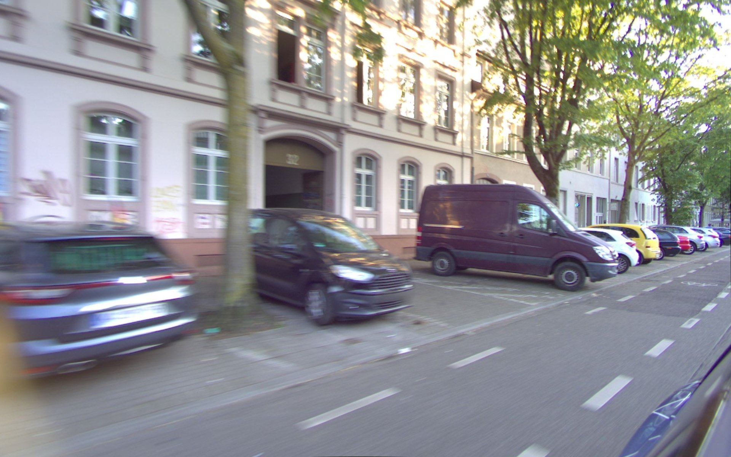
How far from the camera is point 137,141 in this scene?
890cm

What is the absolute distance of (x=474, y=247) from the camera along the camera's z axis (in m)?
10.4

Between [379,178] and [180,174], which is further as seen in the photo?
[379,178]

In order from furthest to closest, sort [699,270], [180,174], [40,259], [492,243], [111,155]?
[699,270], [492,243], [180,174], [111,155], [40,259]

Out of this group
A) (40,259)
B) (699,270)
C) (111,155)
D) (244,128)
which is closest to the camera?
(40,259)

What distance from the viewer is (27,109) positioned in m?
7.53

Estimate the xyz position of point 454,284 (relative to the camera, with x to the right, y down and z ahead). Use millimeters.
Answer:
(2307, 1418, 9253)

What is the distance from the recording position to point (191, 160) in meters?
9.53

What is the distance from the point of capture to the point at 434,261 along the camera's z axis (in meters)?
11.1

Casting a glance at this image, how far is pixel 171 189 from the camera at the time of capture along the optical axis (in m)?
9.27

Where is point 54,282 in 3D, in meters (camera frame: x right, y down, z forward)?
(-2.50, 0.45, 3.08)

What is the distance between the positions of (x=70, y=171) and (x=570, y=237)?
11.4 metres

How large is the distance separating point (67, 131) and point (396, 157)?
32.1 feet

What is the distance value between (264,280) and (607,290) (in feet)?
26.9

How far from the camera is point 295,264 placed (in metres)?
5.95

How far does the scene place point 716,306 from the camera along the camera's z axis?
710cm

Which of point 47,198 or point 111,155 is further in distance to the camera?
point 111,155

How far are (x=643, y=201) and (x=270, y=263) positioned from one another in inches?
1584

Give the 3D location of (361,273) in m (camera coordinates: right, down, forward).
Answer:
(0.01, 0.69, 5.54)

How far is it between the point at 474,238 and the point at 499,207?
102cm

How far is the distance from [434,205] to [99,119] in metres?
8.82

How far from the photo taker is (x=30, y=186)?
758cm

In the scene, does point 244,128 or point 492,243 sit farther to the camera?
point 492,243
